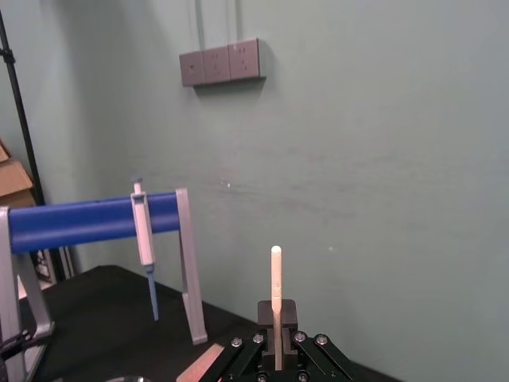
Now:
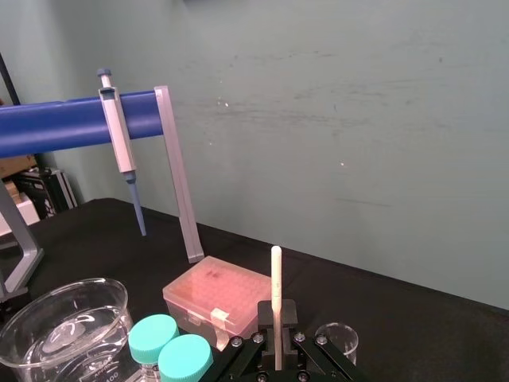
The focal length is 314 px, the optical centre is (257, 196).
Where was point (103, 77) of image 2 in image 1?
[136, 184]
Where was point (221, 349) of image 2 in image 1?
out of view
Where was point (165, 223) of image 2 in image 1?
[168, 298]
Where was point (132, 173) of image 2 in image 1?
[152, 265]
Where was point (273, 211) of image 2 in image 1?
[265, 283]
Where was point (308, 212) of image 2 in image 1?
[298, 287]
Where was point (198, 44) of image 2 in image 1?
[206, 132]
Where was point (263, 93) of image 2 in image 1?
[262, 180]
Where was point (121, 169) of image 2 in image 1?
[143, 262]
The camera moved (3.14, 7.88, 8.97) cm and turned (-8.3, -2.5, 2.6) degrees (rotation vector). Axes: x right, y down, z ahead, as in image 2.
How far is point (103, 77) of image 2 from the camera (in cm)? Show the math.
Same point in image 1: (136, 184)
Lens distortion: small
Corrected for the turn = (136, 184) rotated by (8.3, 2.5, -2.6) degrees = (148, 144)
Parallax in y = 144 - 77 = 67 px
Pixels from centre = 144 - 196 = -52 px
Depth = (focal length * move down - pixels from centre * move ahead) / parallax = (314 * 7.88 - (-52) * 8.97) / 67 = (2474.32 - (-466.44)) / 67 = 2940.76 / 67 = 43.9 cm
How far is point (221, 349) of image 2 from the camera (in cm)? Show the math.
Same point in image 1: out of view, so can't triangulate
Depth by eye ~ 34.1 cm
